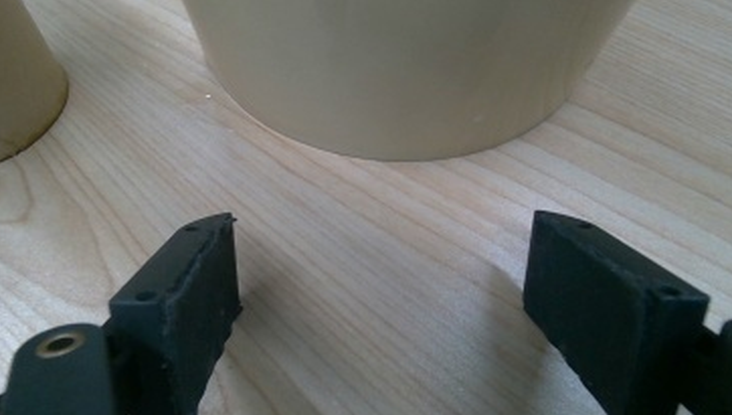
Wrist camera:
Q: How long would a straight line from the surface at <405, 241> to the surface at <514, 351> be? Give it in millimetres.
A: 36
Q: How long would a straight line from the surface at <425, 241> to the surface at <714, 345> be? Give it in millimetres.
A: 61
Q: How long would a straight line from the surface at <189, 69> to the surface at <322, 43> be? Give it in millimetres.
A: 68
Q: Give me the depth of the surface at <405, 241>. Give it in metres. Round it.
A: 0.11
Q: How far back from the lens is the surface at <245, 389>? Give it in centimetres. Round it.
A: 9
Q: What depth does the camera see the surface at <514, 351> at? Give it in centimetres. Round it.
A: 10
